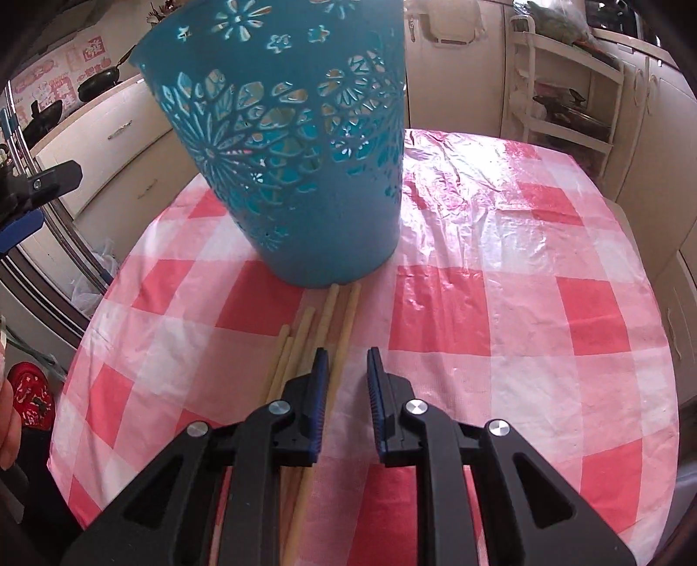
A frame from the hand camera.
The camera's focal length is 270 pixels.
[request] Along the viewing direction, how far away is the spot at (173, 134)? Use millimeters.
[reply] 960
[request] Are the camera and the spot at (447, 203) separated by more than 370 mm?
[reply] No.
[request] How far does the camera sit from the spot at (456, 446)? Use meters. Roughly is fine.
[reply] 0.06
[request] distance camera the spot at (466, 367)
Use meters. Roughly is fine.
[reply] 0.12
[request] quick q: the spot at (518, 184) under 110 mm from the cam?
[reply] No.
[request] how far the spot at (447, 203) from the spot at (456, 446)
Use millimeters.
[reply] 180
